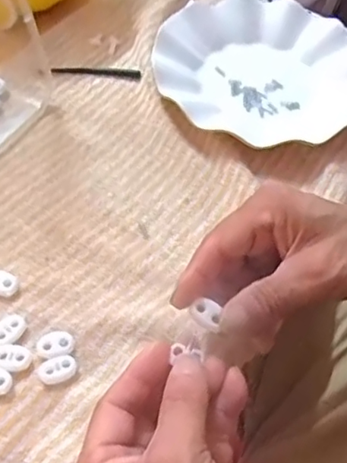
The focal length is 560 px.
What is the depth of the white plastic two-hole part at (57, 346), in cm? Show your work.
Endpoints: (35, 348), (74, 340)
Physical size ≈ 2.4 cm
Size in the image = sqrt((74 - 35)^2 + (348 - 340)^2) = 40 px
Distance from the camera = focal length * physical size / size in the image = 560 * 2.4 / 40 = 33.6 cm
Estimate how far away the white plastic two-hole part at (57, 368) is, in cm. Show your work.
Endpoints: (38, 377), (77, 363)
Physical size ≈ 2.5 cm
Size in the image = sqrt((77 - 38)^2 + (377 - 363)^2) = 41 px
Distance from the camera = focal length * physical size / size in the image = 560 * 2.5 / 41 = 34.1 cm
